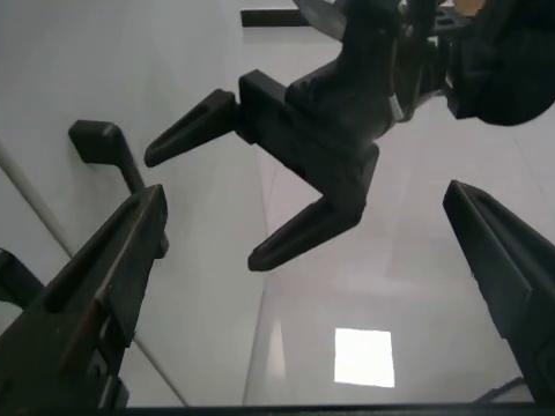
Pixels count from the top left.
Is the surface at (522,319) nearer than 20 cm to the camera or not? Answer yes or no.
yes
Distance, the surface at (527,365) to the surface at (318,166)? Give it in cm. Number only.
14.9
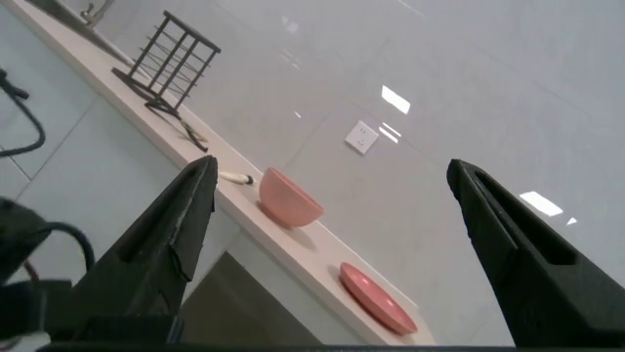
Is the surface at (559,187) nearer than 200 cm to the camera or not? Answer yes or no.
yes
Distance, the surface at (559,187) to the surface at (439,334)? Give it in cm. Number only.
57.4
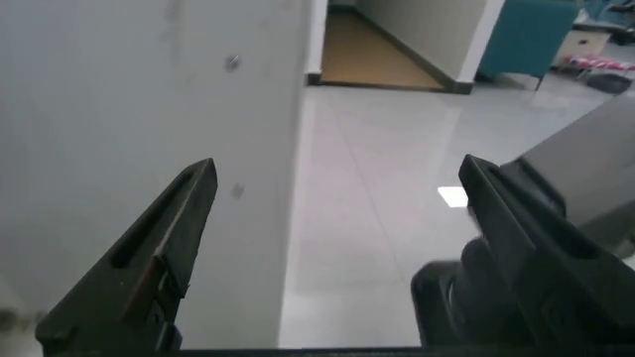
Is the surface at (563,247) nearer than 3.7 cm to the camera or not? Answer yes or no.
no
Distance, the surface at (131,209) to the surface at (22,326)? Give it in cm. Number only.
27.8
